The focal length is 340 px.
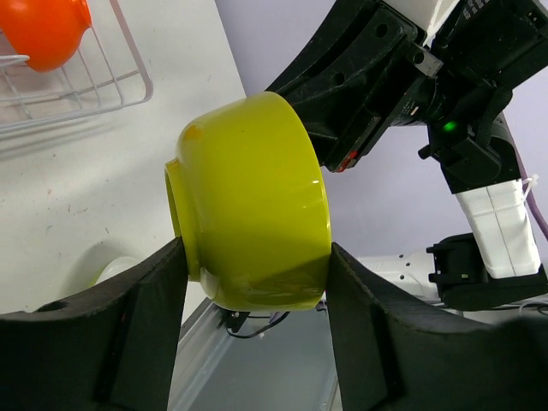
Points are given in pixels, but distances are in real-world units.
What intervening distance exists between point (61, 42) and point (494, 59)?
1.149 ft

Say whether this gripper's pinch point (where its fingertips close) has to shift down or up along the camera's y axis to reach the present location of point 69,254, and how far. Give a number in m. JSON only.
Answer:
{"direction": "down", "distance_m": 0.034}

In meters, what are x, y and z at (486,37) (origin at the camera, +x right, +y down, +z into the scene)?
(0.143, -0.114, 0.221)

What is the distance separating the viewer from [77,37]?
310 millimetres

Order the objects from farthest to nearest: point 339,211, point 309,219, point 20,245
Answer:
1. point 339,211
2. point 20,245
3. point 309,219

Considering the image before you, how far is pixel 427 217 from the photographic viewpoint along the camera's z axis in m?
0.76

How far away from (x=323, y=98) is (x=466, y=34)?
119 millimetres

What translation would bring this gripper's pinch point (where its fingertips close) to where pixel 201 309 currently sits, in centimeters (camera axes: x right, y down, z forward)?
(-10.7, 14.4, 38.2)

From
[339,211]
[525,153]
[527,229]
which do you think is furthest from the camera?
[339,211]

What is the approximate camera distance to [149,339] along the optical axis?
0.249 feet

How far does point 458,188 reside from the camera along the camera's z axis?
12.49 inches

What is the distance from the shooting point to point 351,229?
85.1 centimetres

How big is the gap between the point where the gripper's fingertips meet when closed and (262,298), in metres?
0.03

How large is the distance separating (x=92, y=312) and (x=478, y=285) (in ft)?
1.57

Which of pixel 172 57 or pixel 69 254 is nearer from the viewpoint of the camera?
pixel 69 254

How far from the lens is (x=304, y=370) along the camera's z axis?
83.4 centimetres

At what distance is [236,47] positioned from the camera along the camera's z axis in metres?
0.76

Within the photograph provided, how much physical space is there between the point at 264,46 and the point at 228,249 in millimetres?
715

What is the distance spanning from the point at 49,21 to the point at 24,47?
0.03 metres

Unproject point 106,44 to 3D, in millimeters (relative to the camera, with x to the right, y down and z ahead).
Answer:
(-223, -218, 444)

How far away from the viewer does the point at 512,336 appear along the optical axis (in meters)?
0.03

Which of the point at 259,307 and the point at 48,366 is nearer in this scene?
the point at 48,366

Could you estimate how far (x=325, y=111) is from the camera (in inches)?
8.36

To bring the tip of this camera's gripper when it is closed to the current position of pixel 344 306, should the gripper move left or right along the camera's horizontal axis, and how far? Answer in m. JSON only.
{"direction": "right", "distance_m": 0.023}

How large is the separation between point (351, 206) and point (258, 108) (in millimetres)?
718

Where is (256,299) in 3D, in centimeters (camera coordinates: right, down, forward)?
(-0.6, 3.5, 13.0)

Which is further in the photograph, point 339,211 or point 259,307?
point 339,211
